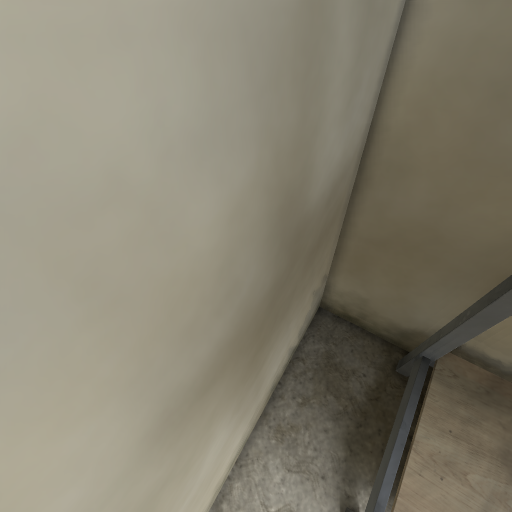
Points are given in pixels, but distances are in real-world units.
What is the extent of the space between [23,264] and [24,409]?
0.076 metres

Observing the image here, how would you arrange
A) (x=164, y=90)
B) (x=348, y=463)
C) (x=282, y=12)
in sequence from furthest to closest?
1. (x=348, y=463)
2. (x=282, y=12)
3. (x=164, y=90)

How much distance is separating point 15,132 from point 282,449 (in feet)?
3.740

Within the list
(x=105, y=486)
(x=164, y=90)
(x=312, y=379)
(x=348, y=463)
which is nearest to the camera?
(x=164, y=90)

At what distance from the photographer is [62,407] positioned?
158 mm

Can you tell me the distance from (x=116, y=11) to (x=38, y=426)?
184 millimetres

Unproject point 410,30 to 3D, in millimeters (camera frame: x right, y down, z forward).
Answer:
(222, -324, 429)

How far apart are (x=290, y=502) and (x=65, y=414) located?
102.9cm

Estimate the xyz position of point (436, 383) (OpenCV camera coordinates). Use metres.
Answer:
(0.513, 0.362, 0.849)

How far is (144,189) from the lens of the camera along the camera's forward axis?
0.471 feet

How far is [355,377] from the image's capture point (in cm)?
110.0

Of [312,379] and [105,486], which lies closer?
[105,486]

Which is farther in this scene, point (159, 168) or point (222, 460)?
point (222, 460)

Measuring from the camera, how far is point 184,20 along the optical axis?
0.406ft

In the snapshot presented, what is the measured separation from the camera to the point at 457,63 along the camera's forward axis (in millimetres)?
429

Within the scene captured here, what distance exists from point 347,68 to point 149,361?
1.130 ft

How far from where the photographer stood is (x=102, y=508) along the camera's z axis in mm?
252

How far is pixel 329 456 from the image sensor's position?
97.3 cm

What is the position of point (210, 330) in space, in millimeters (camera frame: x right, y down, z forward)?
(-45, 74, 295)

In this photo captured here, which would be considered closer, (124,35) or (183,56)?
(124,35)

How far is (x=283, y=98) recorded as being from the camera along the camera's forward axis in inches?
8.87

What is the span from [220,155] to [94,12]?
0.097 m

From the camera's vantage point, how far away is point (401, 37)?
441 millimetres
